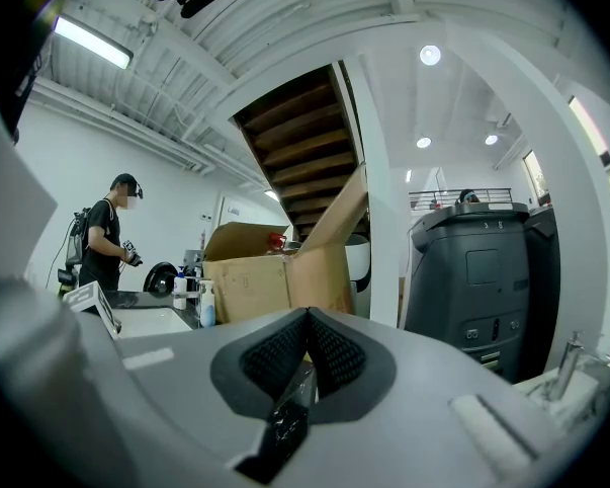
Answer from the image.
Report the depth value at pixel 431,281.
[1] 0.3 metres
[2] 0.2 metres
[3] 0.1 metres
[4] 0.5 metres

4

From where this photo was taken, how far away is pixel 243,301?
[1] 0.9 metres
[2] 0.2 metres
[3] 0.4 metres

3

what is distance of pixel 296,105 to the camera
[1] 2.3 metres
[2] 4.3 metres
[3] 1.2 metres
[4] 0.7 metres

3

